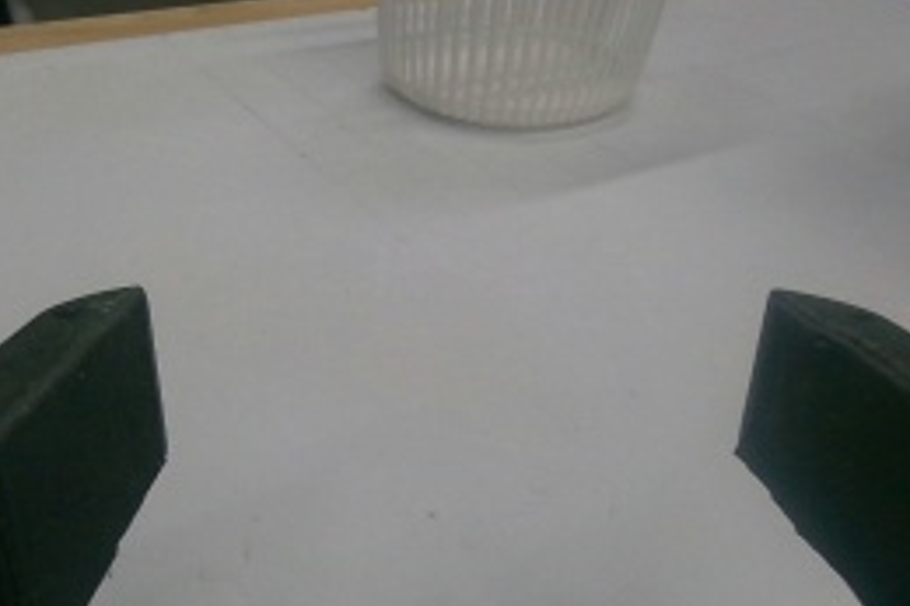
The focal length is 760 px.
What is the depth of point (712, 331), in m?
0.236
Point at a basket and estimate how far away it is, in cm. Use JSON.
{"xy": [516, 40], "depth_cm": 30.5}
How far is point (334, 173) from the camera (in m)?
0.293
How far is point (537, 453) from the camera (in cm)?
19.1
